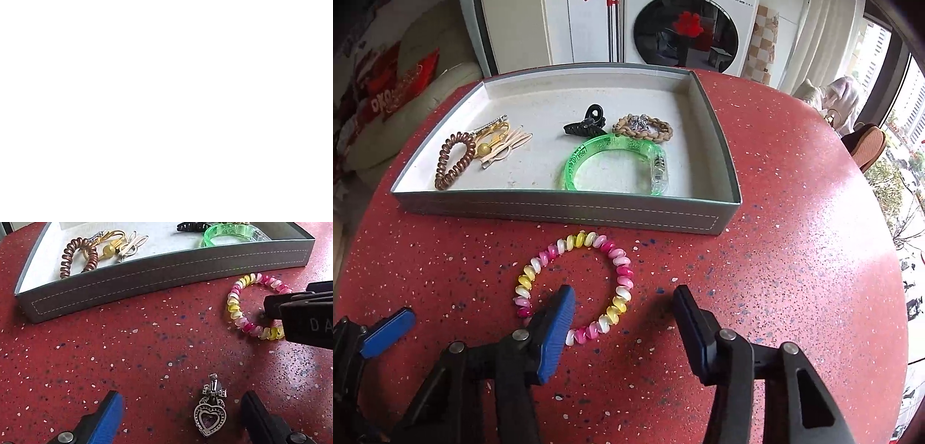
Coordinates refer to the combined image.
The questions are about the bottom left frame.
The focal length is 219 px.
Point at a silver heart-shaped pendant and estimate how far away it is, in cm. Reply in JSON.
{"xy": [210, 412], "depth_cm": 11.7}
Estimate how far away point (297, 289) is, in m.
0.185
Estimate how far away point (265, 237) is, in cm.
20.9
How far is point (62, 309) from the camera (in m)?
0.163
